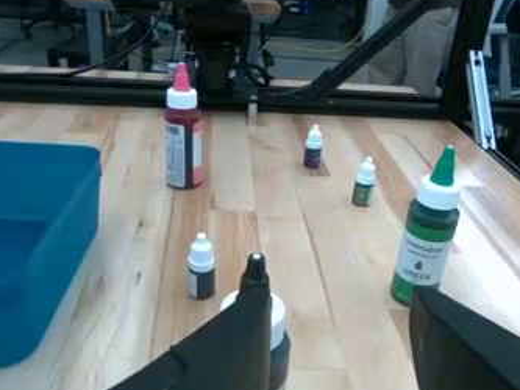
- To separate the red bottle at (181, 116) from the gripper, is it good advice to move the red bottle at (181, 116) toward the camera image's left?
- yes
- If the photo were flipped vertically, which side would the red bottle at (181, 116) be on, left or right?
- left
